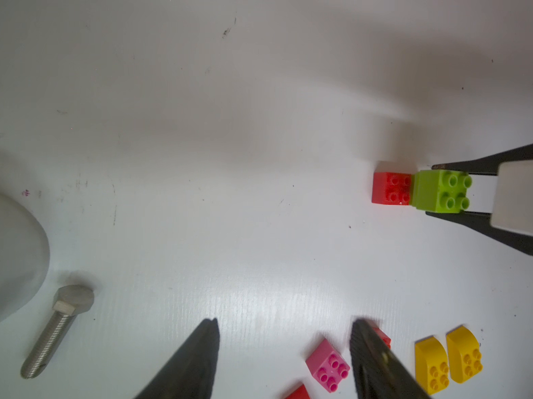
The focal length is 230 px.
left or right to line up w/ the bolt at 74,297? Left, no doubt.
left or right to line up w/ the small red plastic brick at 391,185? Right, no doubt.
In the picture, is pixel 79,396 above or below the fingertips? In the picture, pixel 79,396 is below the fingertips.
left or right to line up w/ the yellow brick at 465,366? Right, no doubt.
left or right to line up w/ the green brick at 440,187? Right, no doubt.
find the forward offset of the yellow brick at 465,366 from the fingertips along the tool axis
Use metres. 0.11 m more.
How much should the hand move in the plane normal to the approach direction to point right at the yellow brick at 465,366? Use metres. It's 0.23 m to the right and 0.22 m down.
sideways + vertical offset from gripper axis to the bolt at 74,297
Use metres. To center the bolt at 74,297 on the tool axis, the gripper moves 0.16 m to the left and 0.05 m down.
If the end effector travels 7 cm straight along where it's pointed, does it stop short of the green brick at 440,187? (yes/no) yes
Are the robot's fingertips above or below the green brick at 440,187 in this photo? In the photo, the robot's fingertips are below the green brick at 440,187.
